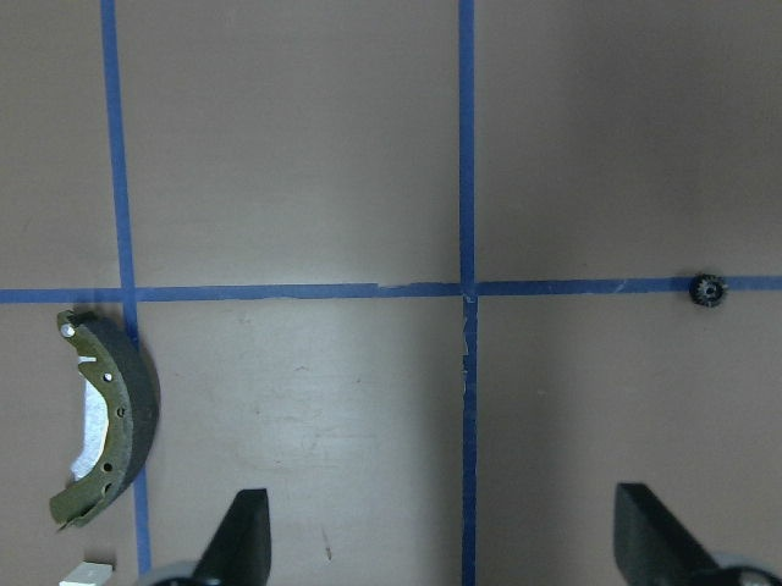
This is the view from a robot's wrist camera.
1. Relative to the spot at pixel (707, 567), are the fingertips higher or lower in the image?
higher
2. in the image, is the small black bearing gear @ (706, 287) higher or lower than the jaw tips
higher
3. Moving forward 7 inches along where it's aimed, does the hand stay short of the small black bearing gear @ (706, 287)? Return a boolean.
true
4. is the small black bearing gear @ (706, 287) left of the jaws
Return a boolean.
false
